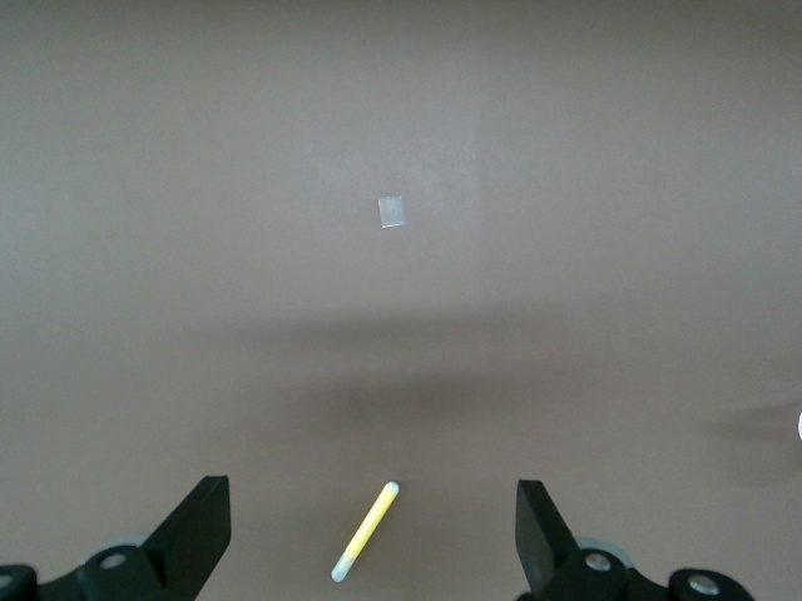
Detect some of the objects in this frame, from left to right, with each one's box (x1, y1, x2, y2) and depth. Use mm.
1. yellow marker: [331, 481, 400, 582], 534 mm
2. white object: [378, 195, 406, 228], 498 mm

